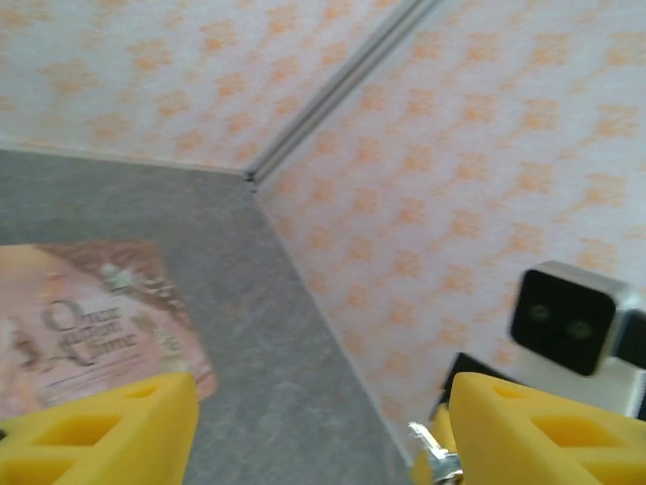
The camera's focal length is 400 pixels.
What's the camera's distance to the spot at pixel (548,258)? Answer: 60.1 centimetres
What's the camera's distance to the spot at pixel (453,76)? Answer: 65.3 centimetres
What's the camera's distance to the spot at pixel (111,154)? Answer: 58.6 centimetres
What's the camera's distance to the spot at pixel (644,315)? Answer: 16.6 centimetres
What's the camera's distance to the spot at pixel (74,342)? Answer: 31.2 centimetres
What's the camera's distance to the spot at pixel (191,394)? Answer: 9.1 centimetres
